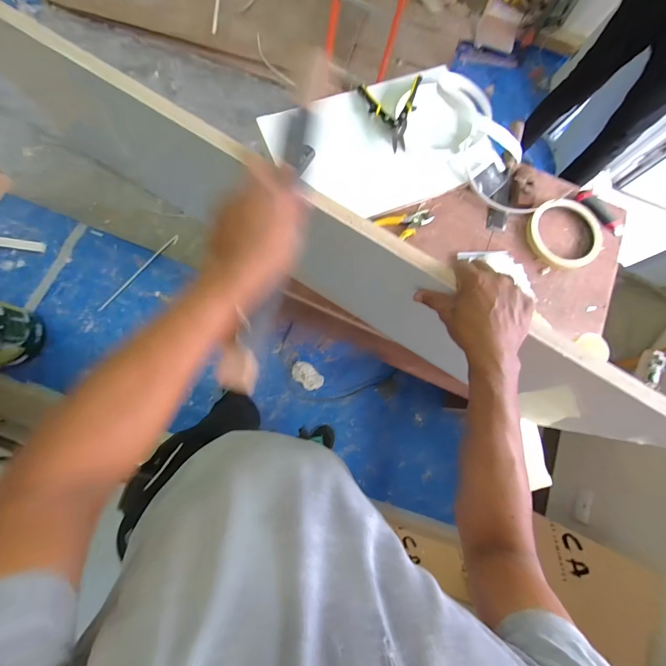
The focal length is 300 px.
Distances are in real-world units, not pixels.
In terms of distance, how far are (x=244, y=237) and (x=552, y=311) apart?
789 millimetres

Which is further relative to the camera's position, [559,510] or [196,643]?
[559,510]

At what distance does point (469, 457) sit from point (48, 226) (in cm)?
212.4

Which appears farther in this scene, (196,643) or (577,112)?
(577,112)

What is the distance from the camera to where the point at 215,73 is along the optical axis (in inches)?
69.68

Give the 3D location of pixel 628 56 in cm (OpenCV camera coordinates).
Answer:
(105.5, -98.8, 108.5)

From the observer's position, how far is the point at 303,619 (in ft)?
0.548

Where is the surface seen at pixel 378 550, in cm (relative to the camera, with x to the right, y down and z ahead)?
(3.9, 18.6, 25.9)

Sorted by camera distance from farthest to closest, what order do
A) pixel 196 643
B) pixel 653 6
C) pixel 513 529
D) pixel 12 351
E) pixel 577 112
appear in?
pixel 577 112 > pixel 12 351 > pixel 653 6 > pixel 513 529 > pixel 196 643

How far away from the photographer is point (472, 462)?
358mm

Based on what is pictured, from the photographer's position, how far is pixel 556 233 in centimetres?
84.0

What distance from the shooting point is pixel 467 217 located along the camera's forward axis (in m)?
0.804

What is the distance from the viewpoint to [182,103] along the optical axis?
179.7 centimetres

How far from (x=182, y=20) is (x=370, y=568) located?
265.0 centimetres

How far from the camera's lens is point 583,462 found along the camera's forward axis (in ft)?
3.642

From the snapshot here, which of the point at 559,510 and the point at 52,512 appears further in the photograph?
the point at 559,510

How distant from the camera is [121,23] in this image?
71.27 inches

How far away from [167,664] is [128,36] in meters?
2.800

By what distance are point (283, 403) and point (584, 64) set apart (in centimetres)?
186.9

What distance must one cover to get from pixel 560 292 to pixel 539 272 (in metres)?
0.071

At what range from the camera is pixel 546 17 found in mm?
1859

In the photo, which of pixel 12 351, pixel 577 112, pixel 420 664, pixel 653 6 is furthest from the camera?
pixel 577 112

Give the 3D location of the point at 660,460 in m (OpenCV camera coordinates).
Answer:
(0.978, 0.382, 0.908)
